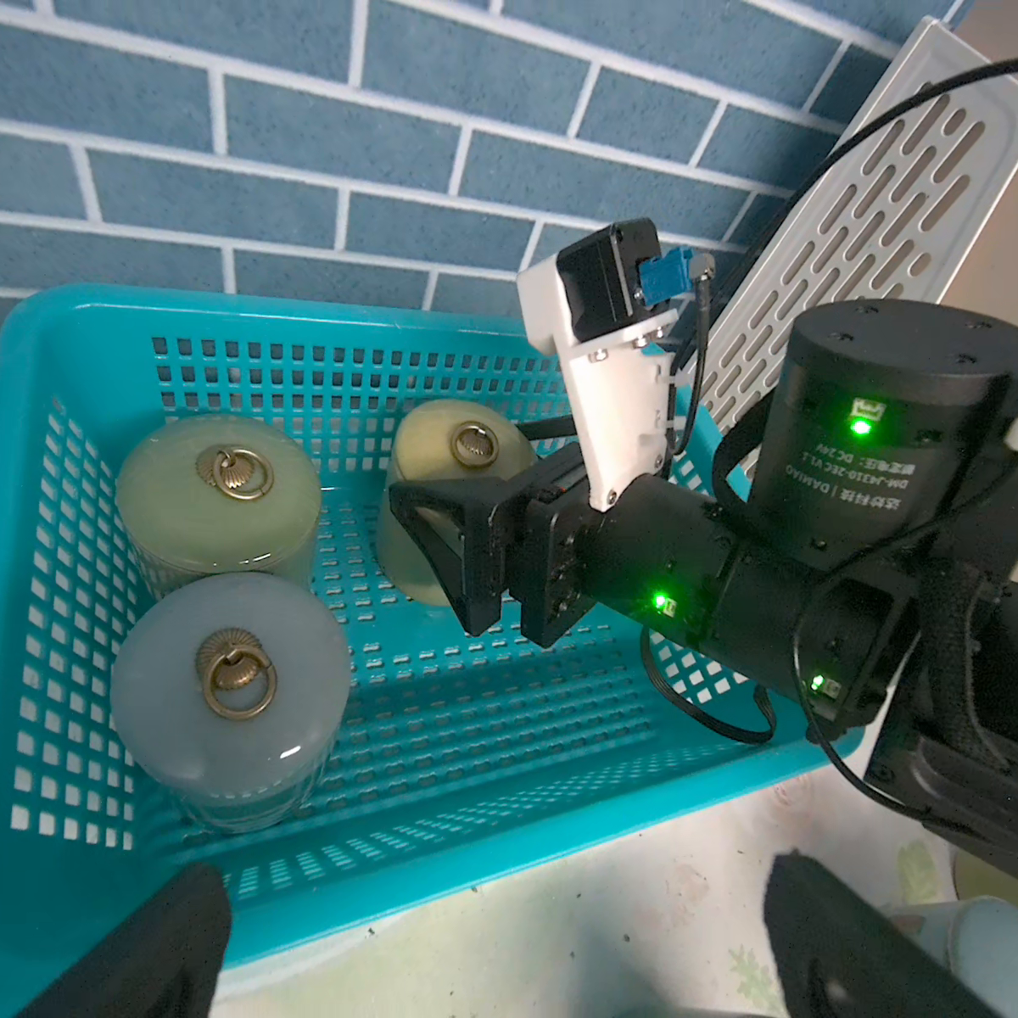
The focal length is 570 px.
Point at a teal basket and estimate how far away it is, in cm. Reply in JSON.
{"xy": [511, 751], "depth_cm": 31.5}
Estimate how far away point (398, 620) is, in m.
0.335
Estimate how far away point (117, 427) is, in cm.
28.3
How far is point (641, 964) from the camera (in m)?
0.283
